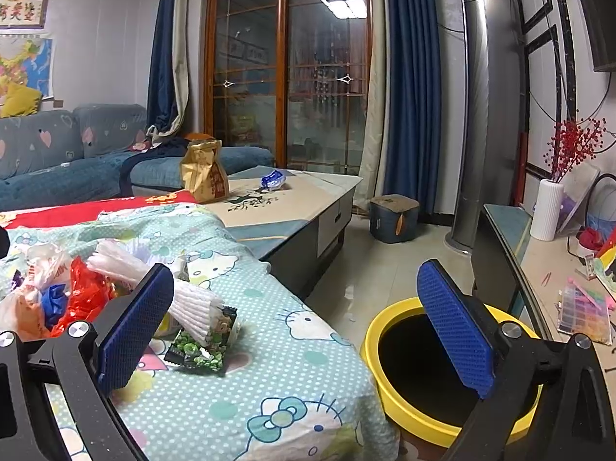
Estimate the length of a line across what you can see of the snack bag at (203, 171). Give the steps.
True size ≈ 18.1 cm
Endpoints: (180, 175), (223, 168)
Size in pixels = √((223 - 180)² + (175 - 168)²) = 44 px
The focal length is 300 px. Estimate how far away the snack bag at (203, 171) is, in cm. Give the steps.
Distance = focal length · true size / size in pixels = 300 · 18.1 / 44 = 123.4 cm
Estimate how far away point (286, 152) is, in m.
2.77
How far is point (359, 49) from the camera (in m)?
2.30
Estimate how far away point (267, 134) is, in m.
2.79
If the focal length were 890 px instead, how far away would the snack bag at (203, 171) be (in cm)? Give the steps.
Distance = focal length · true size / size in pixels = 890 · 18.1 / 44 = 366.1 cm
